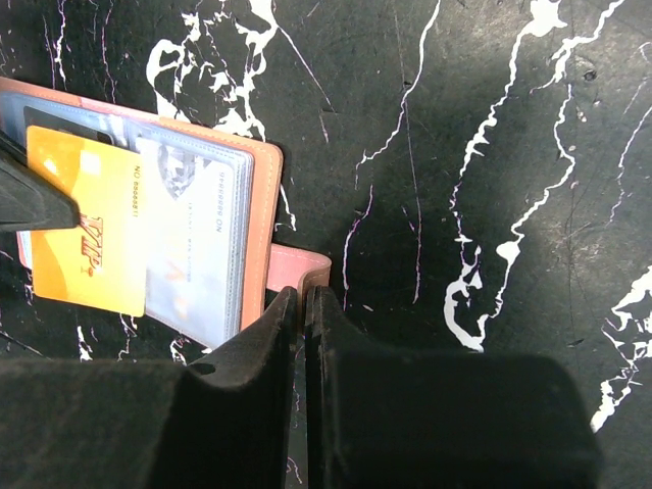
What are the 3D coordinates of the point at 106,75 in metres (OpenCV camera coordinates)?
(-0.095, -0.073, 0.172)

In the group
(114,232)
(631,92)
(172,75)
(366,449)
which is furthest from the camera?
(114,232)

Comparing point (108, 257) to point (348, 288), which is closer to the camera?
point (348, 288)

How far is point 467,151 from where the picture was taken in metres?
0.128

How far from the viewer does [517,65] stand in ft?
0.379

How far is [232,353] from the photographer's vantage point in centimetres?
8.4

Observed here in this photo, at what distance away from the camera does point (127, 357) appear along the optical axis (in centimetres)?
23.7

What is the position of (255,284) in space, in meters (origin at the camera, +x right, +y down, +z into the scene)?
(-0.030, 0.017, 0.169)

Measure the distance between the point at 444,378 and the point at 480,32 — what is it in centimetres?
11.3

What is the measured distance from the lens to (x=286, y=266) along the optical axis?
0.166m

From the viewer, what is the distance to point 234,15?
14.2 cm

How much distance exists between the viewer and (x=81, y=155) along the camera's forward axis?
171 mm

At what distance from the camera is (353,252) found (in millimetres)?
156

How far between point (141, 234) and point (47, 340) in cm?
14.9

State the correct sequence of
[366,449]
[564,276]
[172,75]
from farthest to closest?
1. [172,75]
2. [564,276]
3. [366,449]

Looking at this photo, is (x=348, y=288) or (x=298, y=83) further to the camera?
(x=348, y=288)

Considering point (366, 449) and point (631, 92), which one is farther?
point (631, 92)

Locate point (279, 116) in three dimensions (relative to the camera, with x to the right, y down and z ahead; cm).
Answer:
(-1.7, -4.7, 14.9)

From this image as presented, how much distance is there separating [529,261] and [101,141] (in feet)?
0.582

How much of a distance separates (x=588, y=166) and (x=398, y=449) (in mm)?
118

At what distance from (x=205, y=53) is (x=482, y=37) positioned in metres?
0.098

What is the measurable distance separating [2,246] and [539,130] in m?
0.297

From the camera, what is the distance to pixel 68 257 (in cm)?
19.2
